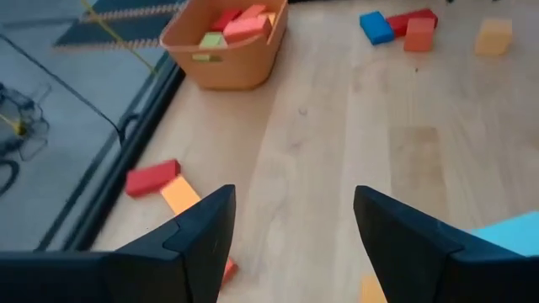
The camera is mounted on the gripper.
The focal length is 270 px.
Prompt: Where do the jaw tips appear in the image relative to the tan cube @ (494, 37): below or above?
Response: Below

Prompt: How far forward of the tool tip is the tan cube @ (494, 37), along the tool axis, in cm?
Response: 23.9 cm

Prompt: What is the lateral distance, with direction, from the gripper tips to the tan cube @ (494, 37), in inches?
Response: Right by 9.6 in

